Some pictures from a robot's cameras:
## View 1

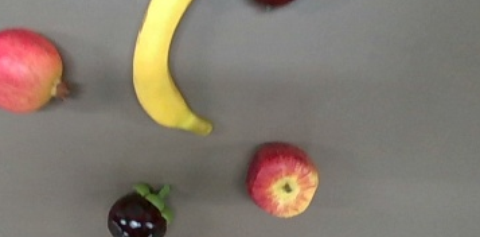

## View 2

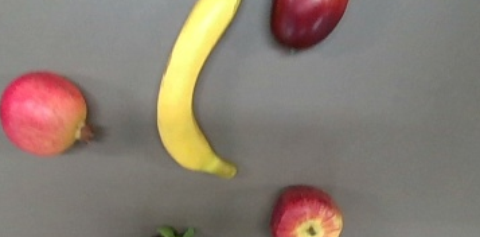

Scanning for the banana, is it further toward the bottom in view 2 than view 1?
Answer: yes
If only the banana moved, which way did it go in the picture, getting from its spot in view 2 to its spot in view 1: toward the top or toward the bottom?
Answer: toward the top
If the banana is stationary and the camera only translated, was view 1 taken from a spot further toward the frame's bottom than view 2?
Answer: yes
